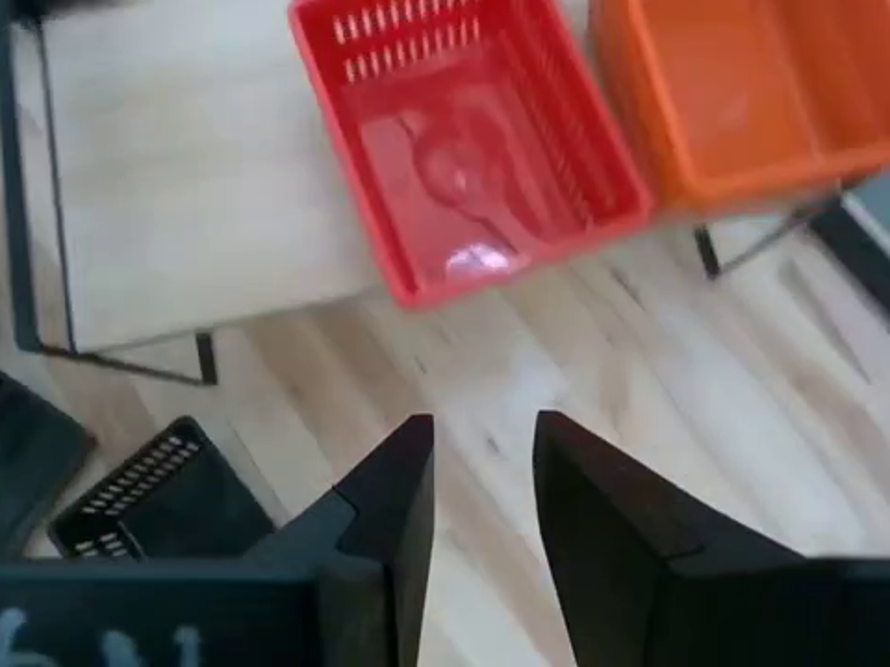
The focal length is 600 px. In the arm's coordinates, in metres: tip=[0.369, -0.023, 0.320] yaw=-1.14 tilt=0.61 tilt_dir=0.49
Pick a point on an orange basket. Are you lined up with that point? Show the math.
Orange basket: pixel (777, 95)
Going straight down, the gripper lands at: (458, 474)
Error right in the image: about 0.172 m
Error up in the image: about 0.195 m
Image right, in the arm's axes = (cos(yaw), sin(yaw)) = (cos(-1.14), sin(-1.14)) = (0.418, -0.909)
Image up, in the arm's axes = (-sin(yaw), cos(yaw)) = (0.909, 0.418)
Move = error right * image right + error up * image up = 0.172 * (0.418, -0.909) + 0.195 * (0.909, 0.418) = (0.249, -0.075) m
New position = tip + move = (0.369, -0.023) + (0.249, -0.075) = (0.618, -0.098) m
Distance to move = sqrt(0.249^2 + (-0.075)^2) = 0.260 m
Lined up (within 0.02 m)? 0.260 >= 0.02, so no
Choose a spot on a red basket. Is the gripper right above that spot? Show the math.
Red basket: pixel (497, 184)
Going straight down, the gripper lands at: (458, 474)
Error right in the image: about 0.022 m
Error up in the image: about 0.148 m
Image right, in the arm's axes = (cos(yaw), sin(yaw)) = (cos(-1.14), sin(-1.14)) = (0.418, -0.909)
Image up, in the arm's axes = (-sin(yaw), cos(yaw)) = (0.909, 0.418)
Move = error right * image right + error up * image up = 0.022 * (0.418, -0.909) + 0.148 * (0.909, 0.418) = (0.144, 0.042) m
New position = tip + move = (0.369, -0.023) + (0.144, 0.042) = (0.513, 0.019) m
Distance to move = sqrt(0.144^2 + 0.042^2) = 0.150 m
Lined up (within 0.02 m)? 0.150 >= 0.02, so no
